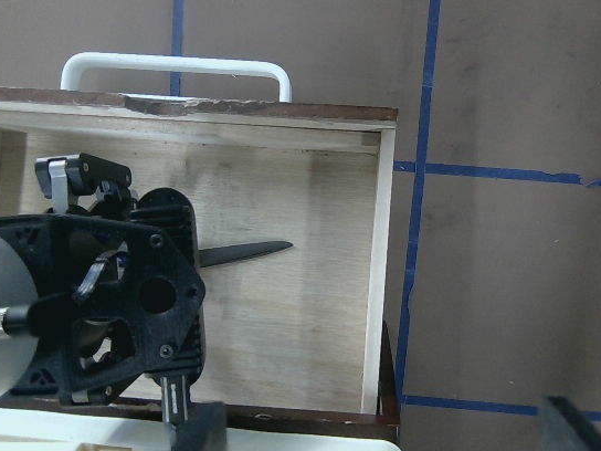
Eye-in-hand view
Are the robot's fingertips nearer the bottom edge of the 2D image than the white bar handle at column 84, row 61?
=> Yes.
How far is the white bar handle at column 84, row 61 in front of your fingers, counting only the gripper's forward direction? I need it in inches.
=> 8.9 in.
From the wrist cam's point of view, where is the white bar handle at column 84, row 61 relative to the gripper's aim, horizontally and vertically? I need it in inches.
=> Left 7.8 in; up 6.1 in.
